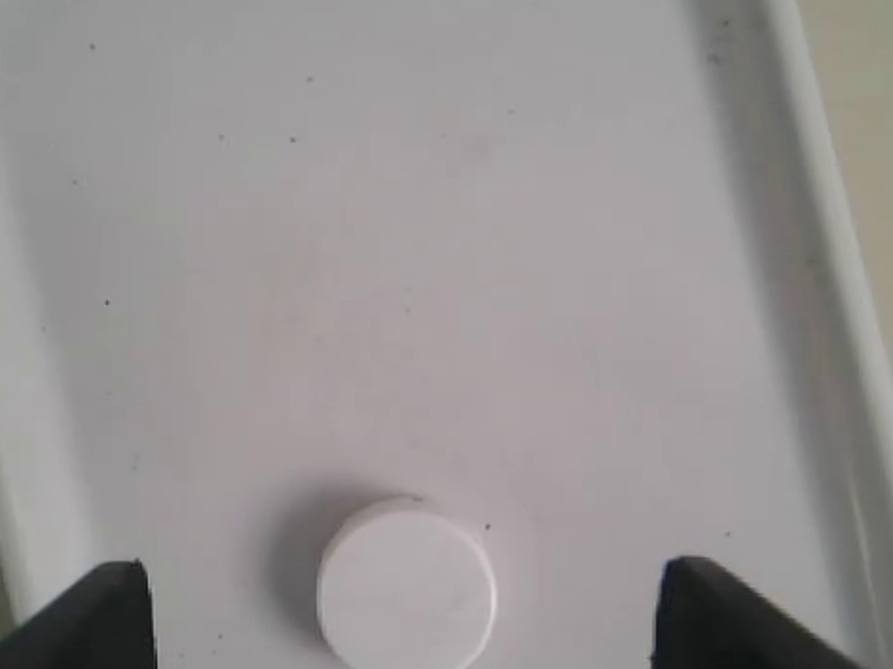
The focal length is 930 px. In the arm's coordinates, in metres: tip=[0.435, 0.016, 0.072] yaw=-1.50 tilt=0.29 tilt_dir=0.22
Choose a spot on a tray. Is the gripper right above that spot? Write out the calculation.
Tray: pixel (306, 239)
Spot straight below the gripper: (414, 491)
Gap right in the picture: about -0.026 m
Gap up in the picture: about 0.056 m
Picture right, in the arm's axes = (cos(yaw), sin(yaw)) = (cos(-1.50), sin(-1.50)) = (0.071, -0.997)
Picture up, in the arm's axes = (-sin(yaw), cos(yaw)) = (0.997, 0.071)
Move = gap right * picture right + gap up * picture up = -0.026 * (0.071, -0.997) + 0.056 * (0.997, 0.071) = (0.054, 0.030) m
Goal = tip + move = (0.435, 0.016) + (0.054, 0.030) = (0.489, 0.046) m
Distance to move = sqrt(0.054^2 + 0.030^2) = 0.062 m
Lined up (within 0.02 m)? 0.062 >= 0.02, so no
